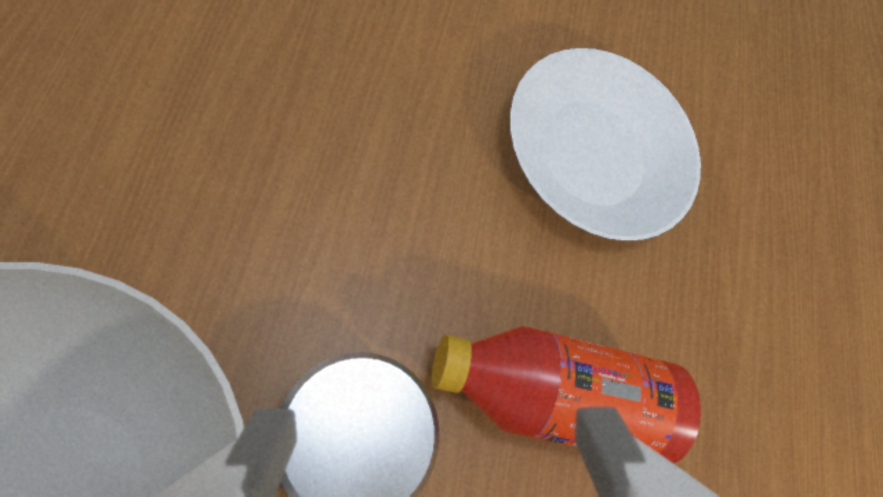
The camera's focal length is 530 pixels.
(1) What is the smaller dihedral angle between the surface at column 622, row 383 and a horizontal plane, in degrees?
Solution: About 11°.
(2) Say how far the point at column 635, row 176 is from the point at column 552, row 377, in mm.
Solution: About 197 mm.
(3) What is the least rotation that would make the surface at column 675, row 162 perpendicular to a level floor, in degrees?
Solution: About 52°.
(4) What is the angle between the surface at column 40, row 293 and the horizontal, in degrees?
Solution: About 72°.
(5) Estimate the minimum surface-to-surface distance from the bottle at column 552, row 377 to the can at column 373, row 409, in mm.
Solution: About 4 mm.
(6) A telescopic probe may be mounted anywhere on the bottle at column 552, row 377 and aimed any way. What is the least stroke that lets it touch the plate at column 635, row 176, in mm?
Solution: About 75 mm.
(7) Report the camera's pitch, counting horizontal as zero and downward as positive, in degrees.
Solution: About 67°.
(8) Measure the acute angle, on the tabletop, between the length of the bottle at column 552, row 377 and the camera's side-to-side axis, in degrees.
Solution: About 11°.
